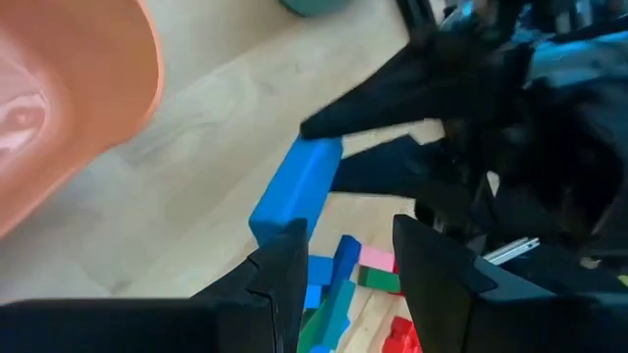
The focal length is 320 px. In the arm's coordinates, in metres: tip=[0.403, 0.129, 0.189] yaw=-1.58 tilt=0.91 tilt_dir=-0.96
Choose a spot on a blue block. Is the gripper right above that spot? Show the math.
Blue block: at (297, 190)
Spot straight below the gripper: (152, 227)
Error right in the picture ≈ -0.006 m (as if seen from straight overhead; perspective puts the point's pixel right of the landing spot)
Error up in the picture ≈ 0.016 m
Picture right, in the arm's axes = (cos(yaw), sin(yaw)) = (cos(-1.58), sin(-1.58)) = (-0.009, -1.000)
Picture up, in the arm's axes = (-sin(yaw), cos(yaw)) = (1.000, -0.009)
Move = error right × picture right + error up × picture up = -0.006 × (-0.009, -1.000) + 0.016 × (1.000, -0.009) = (0.016, 0.006) m
Goal = tip + move = (0.403, 0.129) + (0.016, 0.006) = (0.419, 0.135) m
Length of the move = √(0.016² + 0.006²) = 0.017 m
Lined up (within 0.02 m)? 0.017 < 0.02, so yes
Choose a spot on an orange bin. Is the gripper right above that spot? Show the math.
Orange bin: at (81, 68)
Spot straight below the gripper: (152, 227)
Error right in the picture ≈ -0.060 m
Error up in the picture ≈ 0.088 m
Picture right, in the arm's axes = (cos(yaw), sin(yaw)) = (cos(-1.58), sin(-1.58)) = (-0.009, -1.000)
Picture up, in the arm's axes = (-sin(yaw), cos(yaw)) = (1.000, -0.009)
Move = error right × picture right + error up × picture up = -0.060 × (-0.009, -1.000) + 0.088 × (1.000, -0.009) = (0.089, 0.059) m
Goal = tip + move = (0.403, 0.129) + (0.089, 0.059) = (0.492, 0.188) m
Length of the move = √(0.089² + 0.059²) = 0.107 m
Lined up (within 0.02 m)? 0.107 ≥ 0.02, so no
